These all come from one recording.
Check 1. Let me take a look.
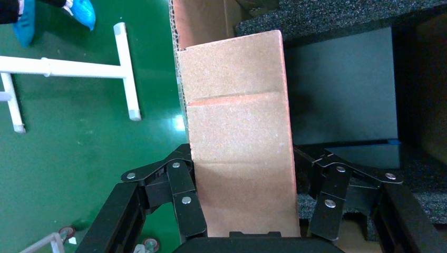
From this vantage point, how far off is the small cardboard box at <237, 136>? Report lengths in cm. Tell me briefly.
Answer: About 12.2 cm.
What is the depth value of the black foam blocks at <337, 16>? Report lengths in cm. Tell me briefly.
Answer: 26.7 cm from the camera.
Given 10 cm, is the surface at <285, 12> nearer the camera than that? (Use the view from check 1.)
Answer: no
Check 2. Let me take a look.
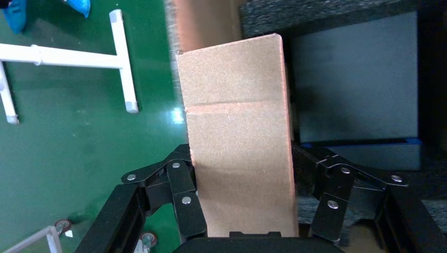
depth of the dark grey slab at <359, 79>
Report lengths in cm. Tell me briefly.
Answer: 32.9 cm.
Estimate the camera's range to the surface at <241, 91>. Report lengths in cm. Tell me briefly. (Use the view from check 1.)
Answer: Close to 11.8 cm.
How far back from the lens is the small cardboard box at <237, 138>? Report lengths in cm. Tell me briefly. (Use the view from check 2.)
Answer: Maybe 12.1 cm.
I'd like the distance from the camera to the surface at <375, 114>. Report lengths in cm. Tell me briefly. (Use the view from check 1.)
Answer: I'd say 35.6 cm.
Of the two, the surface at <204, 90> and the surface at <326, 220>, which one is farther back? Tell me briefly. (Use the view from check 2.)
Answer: Looks like the surface at <204, 90>.
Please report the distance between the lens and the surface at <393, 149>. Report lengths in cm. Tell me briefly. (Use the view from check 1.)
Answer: Around 34.2 cm.
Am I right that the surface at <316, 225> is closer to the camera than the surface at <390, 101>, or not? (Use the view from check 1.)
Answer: yes
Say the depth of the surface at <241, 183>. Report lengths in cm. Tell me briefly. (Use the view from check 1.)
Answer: It's about 12.6 cm away.
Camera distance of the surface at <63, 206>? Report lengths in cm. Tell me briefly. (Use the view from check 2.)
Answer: 165.4 cm or so.
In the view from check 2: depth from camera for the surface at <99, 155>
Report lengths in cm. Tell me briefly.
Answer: Its depth is about 139.0 cm.
